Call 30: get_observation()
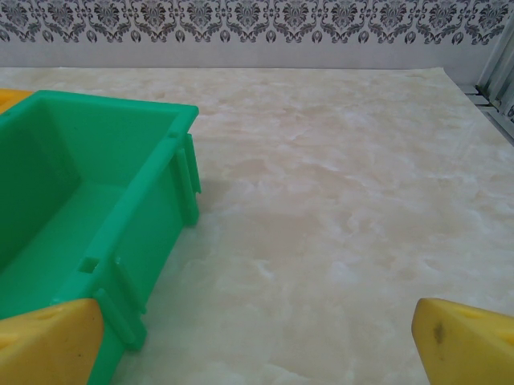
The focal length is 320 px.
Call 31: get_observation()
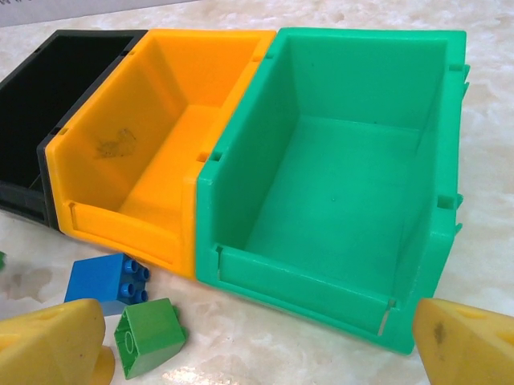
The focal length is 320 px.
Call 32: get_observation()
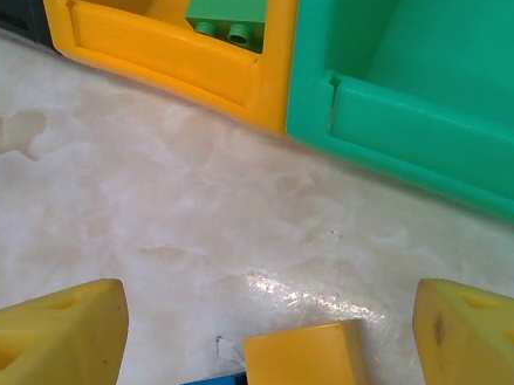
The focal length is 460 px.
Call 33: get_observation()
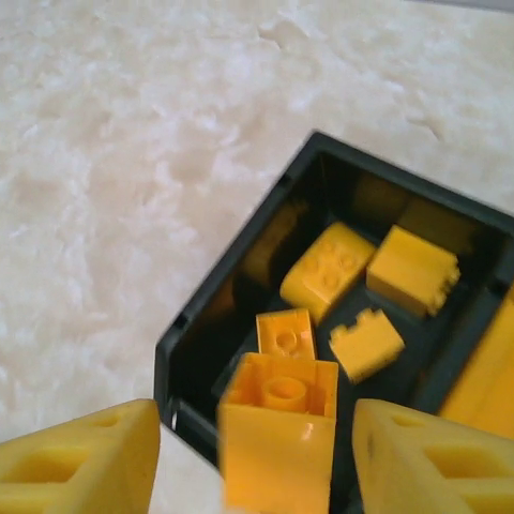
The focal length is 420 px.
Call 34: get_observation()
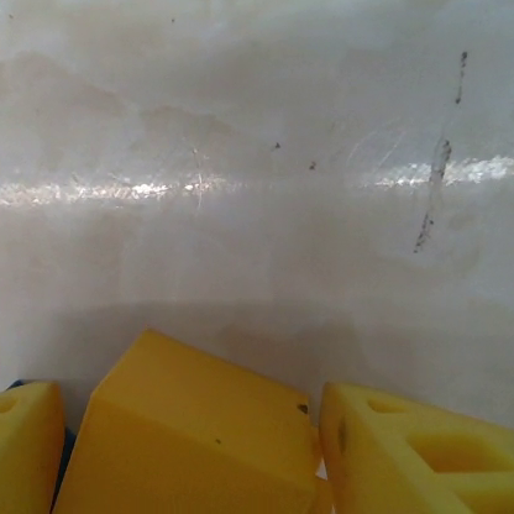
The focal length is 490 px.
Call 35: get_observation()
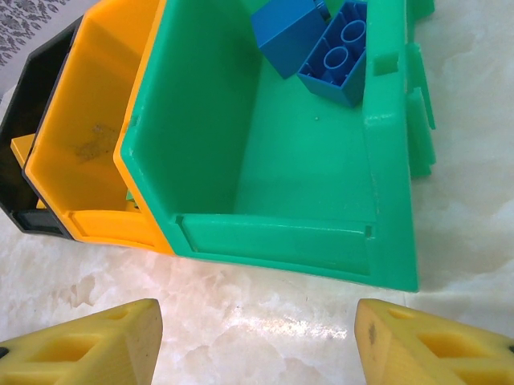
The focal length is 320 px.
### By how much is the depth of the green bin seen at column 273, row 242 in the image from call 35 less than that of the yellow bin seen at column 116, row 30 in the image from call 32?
2 inches.

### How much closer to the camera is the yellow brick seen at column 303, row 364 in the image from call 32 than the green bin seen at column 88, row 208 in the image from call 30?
4 inches.

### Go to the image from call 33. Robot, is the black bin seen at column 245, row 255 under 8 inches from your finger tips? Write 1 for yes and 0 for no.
1

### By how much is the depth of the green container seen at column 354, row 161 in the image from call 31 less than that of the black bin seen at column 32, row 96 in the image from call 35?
3 inches.

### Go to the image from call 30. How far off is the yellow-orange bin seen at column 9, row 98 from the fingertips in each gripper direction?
7 inches to the left, 2 inches up, 6 inches forward.

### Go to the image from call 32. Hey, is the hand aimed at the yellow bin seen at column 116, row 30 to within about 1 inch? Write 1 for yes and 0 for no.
0

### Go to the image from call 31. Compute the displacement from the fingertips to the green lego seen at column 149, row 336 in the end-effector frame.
2 inches to the left, 3 inches down, 2 inches forward.

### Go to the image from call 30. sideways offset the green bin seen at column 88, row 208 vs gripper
5 inches to the left.

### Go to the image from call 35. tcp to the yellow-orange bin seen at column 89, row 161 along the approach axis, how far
7 inches.

